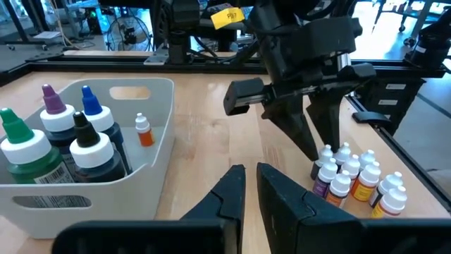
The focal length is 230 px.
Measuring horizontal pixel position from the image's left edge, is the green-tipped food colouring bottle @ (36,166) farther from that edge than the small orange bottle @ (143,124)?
No.
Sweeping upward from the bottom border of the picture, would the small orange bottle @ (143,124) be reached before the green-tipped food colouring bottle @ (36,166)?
No.
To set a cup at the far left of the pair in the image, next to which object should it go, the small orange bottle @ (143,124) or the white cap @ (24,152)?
The white cap.
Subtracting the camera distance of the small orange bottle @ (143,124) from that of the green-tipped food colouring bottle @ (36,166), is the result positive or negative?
Negative.
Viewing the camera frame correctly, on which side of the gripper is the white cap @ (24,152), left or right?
Left.
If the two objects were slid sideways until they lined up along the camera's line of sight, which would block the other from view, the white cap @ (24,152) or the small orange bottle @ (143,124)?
The white cap.
